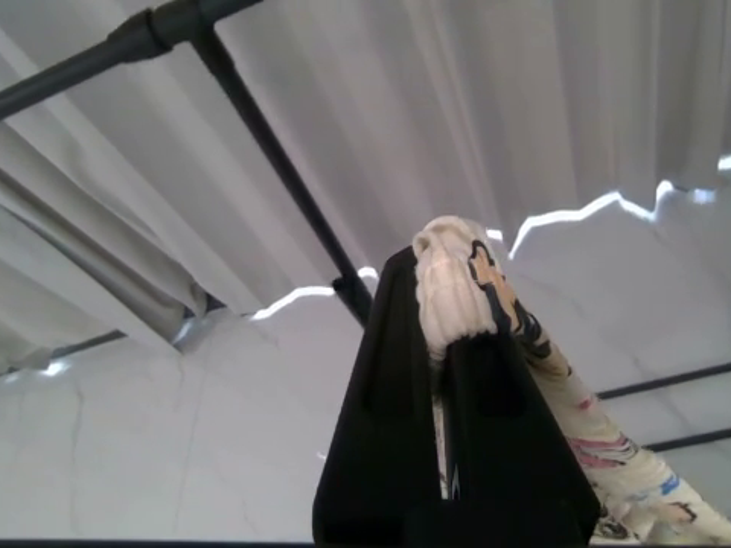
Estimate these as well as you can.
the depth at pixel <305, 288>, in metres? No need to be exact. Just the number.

1.8

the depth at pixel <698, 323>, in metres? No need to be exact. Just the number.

1.2

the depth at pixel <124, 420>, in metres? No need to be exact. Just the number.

1.7

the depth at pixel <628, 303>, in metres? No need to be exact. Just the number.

1.3

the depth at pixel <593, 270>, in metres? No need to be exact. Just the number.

1.4

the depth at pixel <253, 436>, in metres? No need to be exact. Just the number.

1.5

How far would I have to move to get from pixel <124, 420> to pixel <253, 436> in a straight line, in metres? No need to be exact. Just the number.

0.6

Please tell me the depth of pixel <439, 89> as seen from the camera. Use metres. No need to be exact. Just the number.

1.2

